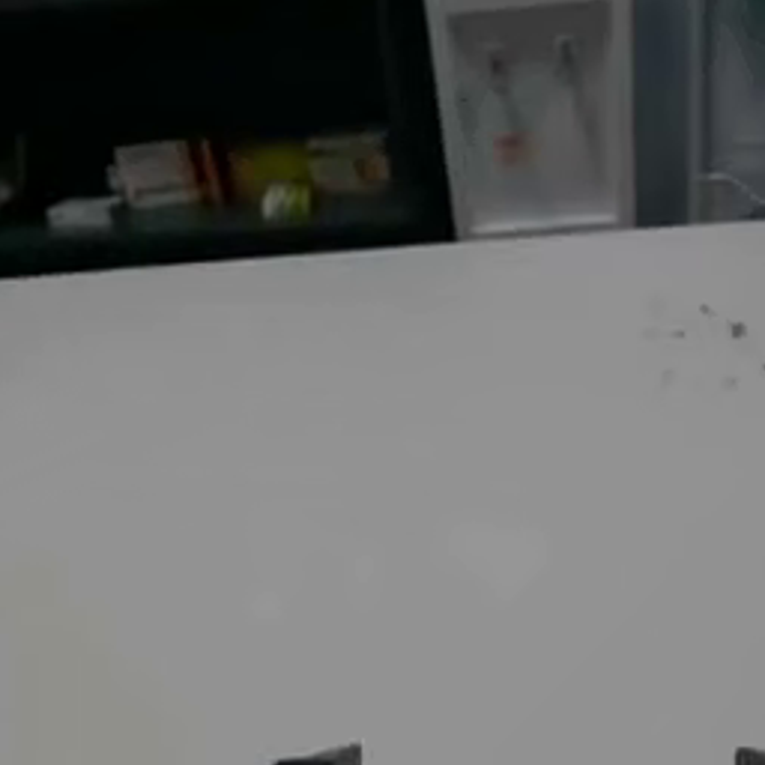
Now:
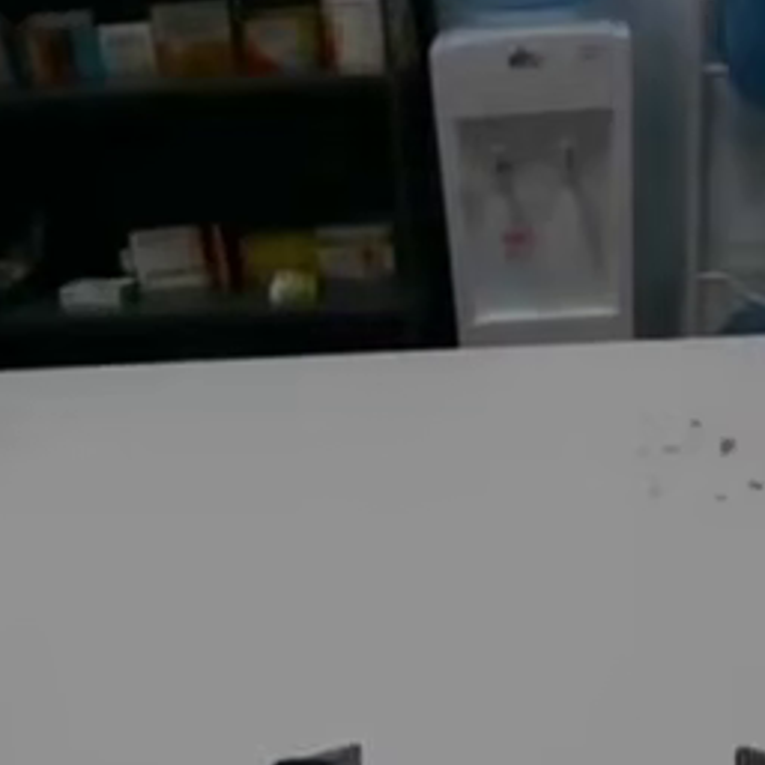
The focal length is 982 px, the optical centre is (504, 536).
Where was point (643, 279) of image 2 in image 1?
[645, 185]
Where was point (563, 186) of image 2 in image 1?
[560, 85]
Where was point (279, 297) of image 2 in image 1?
[272, 212]
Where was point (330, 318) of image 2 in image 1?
[325, 230]
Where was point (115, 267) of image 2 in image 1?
[102, 186]
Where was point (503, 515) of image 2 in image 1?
[511, 404]
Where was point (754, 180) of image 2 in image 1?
[759, 76]
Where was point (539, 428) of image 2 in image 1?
[545, 318]
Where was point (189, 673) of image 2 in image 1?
[197, 566]
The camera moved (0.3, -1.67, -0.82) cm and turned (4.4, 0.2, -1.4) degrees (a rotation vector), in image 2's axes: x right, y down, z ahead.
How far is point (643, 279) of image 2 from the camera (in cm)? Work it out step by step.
Match in image 1: (645, 185)
Lens distortion: small
Without the rotation = (645, 185) rotated by (-4.4, -0.2, 1.4) degrees = (646, 271)
Parallax in y = 271 - 279 = -8 px, too small to triangulate
Depth ≈ 192.9 cm
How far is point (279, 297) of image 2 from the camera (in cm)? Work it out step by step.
Match in image 1: (272, 212)
Lens distortion: small
Without the rotation = (272, 212) rotated by (-4.4, -0.2, 1.4) degrees = (280, 288)
Parallax in y = 288 - 297 = -9 px, too small to triangulate
Depth ≈ 176.2 cm
